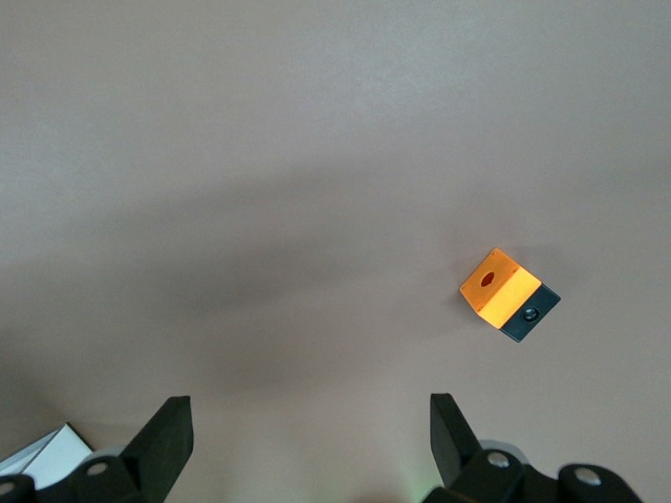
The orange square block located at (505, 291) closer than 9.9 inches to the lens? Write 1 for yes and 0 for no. 0
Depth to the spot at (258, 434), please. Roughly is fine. Around 60 centimeters.
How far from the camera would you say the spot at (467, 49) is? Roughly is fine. About 44 centimeters from the camera.
